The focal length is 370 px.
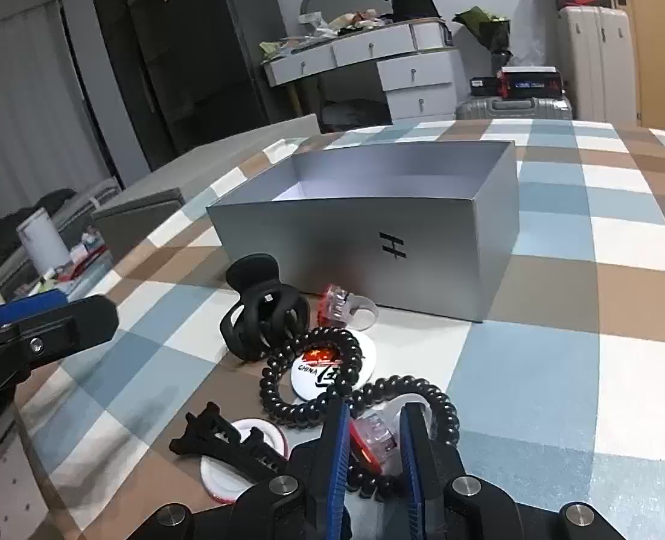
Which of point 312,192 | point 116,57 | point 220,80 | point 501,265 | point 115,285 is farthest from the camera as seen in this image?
point 116,57

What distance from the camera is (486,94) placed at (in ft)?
4.381

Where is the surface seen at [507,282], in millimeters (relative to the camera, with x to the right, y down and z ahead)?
(95, 5, 187)

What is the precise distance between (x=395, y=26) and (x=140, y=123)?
2.016m

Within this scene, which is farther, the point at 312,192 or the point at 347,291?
the point at 312,192

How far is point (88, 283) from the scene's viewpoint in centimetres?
75.7

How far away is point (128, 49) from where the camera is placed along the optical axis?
2.064 metres

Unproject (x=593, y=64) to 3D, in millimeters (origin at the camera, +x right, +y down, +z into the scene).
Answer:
(1007, -892, 1067)

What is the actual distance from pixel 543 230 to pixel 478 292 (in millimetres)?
102

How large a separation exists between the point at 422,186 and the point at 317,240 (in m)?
0.097

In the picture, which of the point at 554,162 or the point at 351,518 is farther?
the point at 554,162

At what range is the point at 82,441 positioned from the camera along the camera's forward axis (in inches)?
6.93

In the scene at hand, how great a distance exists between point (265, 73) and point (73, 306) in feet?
6.912

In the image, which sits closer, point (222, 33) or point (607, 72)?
point (607, 72)

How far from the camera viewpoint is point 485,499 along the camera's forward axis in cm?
6.1

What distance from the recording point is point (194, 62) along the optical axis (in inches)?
74.69

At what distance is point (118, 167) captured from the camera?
9.126 feet

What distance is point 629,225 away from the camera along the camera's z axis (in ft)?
0.648

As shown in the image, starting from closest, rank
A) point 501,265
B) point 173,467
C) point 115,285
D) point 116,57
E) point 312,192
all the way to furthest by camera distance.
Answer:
point 173,467, point 501,265, point 312,192, point 115,285, point 116,57

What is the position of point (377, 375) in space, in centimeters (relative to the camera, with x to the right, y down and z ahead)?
(2.0, 4.7, 16.0)

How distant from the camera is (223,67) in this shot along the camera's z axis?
1848mm

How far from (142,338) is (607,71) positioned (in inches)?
67.66

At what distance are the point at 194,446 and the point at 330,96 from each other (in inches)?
92.23
